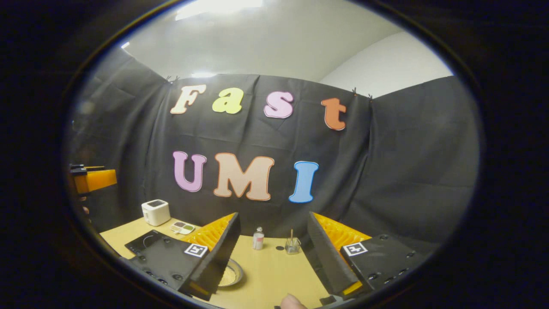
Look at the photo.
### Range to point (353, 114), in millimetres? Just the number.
946

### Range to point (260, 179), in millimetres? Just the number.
869

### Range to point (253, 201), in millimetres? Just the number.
851

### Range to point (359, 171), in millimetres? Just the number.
891

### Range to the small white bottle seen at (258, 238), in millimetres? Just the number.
654

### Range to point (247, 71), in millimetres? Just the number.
1954

